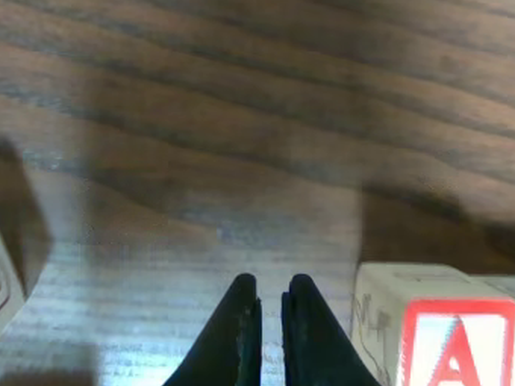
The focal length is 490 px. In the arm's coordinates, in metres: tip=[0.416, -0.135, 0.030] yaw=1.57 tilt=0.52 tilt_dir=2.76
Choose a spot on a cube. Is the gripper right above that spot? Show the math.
Cube: pixel (432, 336)
Spot straight below the gripper: (235, 260)
Gap right in the image ≈ 0.040 m
Gap up in the image ≈ -0.012 m
Image right, in the arm's axes = (cos(yaw), sin(yaw)) = (cos(1.57), sin(1.57)) = (0.001, 1.000)
Image up, in the arm's axes = (-sin(yaw), cos(yaw)) = (-1.000, 0.001)
Move = gap right * image right + gap up * image up = 0.040 * (0.001, 1.000) + (-0.012) * (-1.000, 0.001) = (0.012, 0.040) m
New position = tip + move = (0.416, -0.135) + (0.012, 0.040) = (0.428, -0.095) m
Length of the move = sqrt(0.012^2 + 0.040^2) = 0.042 m
Lined up (within 0.02 m)? 0.042 >= 0.02, so no
